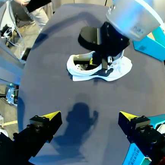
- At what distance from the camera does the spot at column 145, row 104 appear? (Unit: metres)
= 0.321
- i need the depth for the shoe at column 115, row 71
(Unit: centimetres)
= 30.7
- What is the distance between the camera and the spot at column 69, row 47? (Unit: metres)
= 0.393
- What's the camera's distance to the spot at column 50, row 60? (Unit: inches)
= 14.9
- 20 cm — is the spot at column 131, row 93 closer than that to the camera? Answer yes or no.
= no
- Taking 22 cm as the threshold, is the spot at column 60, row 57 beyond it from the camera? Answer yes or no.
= yes
